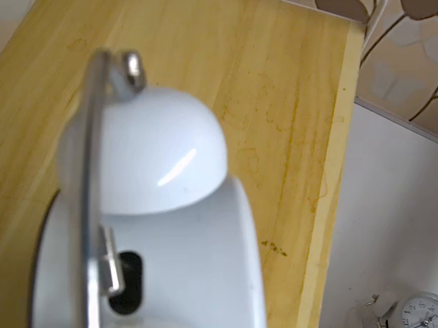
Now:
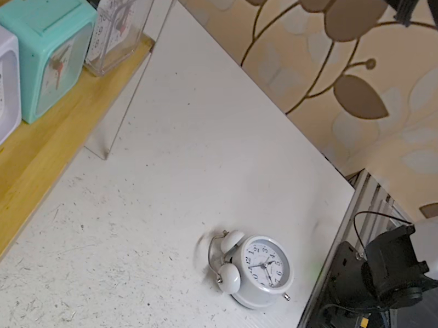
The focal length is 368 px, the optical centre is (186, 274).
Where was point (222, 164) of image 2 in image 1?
[355, 218]
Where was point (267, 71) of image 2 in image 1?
[380, 86]
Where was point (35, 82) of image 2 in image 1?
hidden
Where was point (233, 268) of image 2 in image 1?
out of view
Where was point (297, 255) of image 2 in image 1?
out of view
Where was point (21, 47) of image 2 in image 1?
hidden
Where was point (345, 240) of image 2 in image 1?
out of view
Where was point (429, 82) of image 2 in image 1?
out of view
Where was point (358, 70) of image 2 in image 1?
out of view
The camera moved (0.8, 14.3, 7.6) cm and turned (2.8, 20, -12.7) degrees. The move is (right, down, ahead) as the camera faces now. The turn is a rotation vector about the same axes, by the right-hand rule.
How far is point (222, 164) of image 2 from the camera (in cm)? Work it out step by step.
Same point in image 1: (355, 218)
Lens distortion: small, but non-square pixels can throw off triangulation
Estimated depth ≈ 56.0 cm
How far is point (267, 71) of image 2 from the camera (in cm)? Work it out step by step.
Same point in image 1: (380, 86)
Lens distortion: small, but non-square pixels can throw off triangulation
Estimated depth ≈ 73.6 cm
